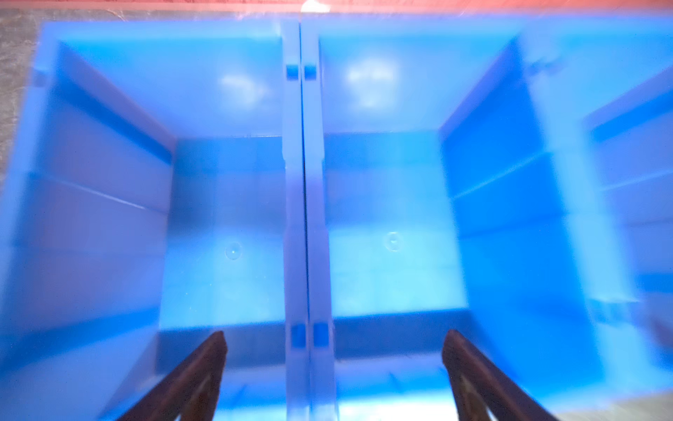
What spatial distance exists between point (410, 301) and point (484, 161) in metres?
0.13

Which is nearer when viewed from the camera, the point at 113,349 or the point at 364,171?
the point at 113,349

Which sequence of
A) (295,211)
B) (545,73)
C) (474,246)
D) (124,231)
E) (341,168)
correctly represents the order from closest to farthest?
1. (295,211)
2. (545,73)
3. (124,231)
4. (474,246)
5. (341,168)

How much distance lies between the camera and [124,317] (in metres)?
0.17

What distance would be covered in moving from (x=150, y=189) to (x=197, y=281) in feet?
0.28

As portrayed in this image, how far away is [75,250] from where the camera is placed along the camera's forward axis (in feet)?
0.46

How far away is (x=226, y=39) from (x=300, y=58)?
0.05 meters

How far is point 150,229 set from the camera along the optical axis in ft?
0.66

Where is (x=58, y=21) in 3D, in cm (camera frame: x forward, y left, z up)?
(14.6, 17.0, 10.8)

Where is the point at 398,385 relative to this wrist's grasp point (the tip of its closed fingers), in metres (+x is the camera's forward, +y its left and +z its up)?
(0.073, -0.046, -0.066)

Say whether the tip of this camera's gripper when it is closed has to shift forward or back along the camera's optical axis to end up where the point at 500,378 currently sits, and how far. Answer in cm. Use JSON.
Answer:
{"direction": "back", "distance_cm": 2.6}

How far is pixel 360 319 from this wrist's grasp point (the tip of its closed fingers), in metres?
0.13

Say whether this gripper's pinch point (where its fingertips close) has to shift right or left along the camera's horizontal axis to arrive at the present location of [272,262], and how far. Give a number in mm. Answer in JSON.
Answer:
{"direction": "left", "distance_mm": 57}

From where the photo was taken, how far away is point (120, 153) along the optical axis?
0.18 meters

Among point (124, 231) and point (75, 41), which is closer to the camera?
point (75, 41)

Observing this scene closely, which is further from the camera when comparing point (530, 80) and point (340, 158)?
point (340, 158)

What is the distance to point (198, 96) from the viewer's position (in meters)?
0.19

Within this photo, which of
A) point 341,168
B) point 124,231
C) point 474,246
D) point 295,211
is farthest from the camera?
point 341,168

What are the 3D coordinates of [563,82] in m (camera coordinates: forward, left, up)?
(0.147, -0.143, 0.073)

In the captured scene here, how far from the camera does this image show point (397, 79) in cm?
18.8

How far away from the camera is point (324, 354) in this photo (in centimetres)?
11.0

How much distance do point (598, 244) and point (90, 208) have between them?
29.8 cm

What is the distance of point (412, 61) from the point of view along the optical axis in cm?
17.2

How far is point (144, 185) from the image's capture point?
7.78 inches

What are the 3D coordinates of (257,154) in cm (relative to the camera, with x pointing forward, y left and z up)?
(24.5, 7.9, 5.2)

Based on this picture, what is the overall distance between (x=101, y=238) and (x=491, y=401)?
0.729 ft

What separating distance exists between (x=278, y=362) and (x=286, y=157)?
17.0cm
